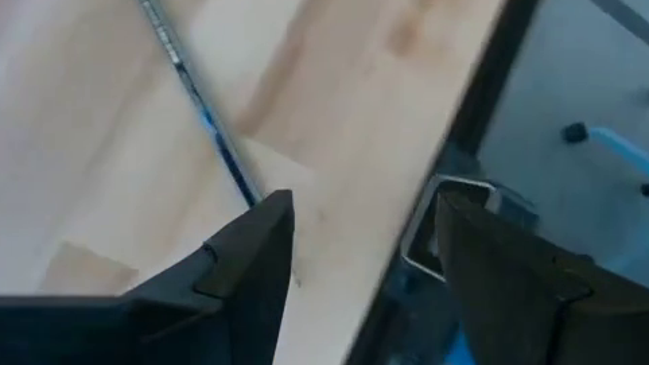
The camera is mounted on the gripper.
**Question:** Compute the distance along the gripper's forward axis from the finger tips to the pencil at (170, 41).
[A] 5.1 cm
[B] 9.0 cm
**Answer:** B

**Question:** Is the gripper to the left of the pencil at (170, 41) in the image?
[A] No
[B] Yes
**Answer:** A

